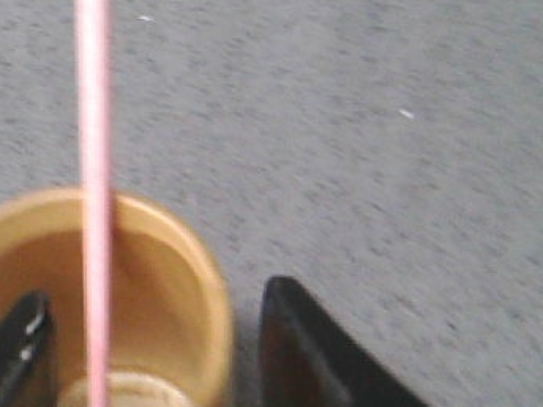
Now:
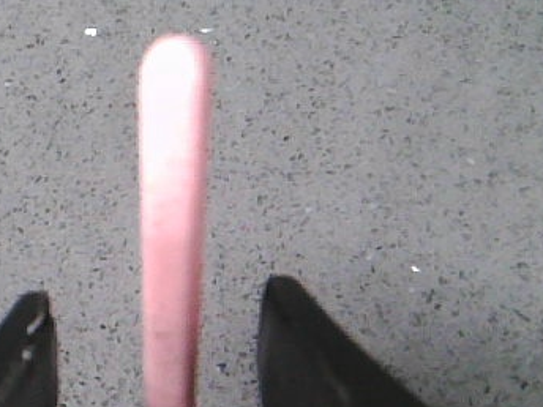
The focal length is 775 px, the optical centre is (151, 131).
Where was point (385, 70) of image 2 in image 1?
[281, 45]
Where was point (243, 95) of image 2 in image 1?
[173, 62]
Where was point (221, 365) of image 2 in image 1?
hidden
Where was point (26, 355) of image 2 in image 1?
on the gripper
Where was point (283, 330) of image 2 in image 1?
on the gripper
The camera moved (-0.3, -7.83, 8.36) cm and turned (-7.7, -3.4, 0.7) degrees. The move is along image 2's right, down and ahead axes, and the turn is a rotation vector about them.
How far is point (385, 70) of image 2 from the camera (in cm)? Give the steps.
In image 1: (281, 45)
Lens distortion: small
Without the rotation = (281, 45) rotated by (7.7, 3.4, -0.7) degrees = (331, -66)
Shift in y = -66 - 70 = -136 px
Pixels from centre = -66 - 131 = -197 px
Depth = (focal length * move down - pixels from centre * move ahead) / shift = (775 * (-7.83) - (-197) * 8.36) / (-136) = (-6068.25 - (-1646.92)) / (-136) = -4421.33 / (-136) = 32.5 cm
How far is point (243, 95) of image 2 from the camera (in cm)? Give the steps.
In image 1: (173, 62)
Lens distortion: small
Without the rotation = (173, 62) rotated by (7.7, 3.4, -0.7) degrees = (219, -46)
Shift in y = -46 - 95 = -141 px
Pixels from centre = -46 - 131 = -177 px
Depth = (focal length * move down - pixels from centre * move ahead) / shift = (775 * (-7.83) - (-177) * 8.36) / (-141) = (-6068.25 - (-1479.72)) / (-141) = -4588.53 / (-141) = 32.5 cm
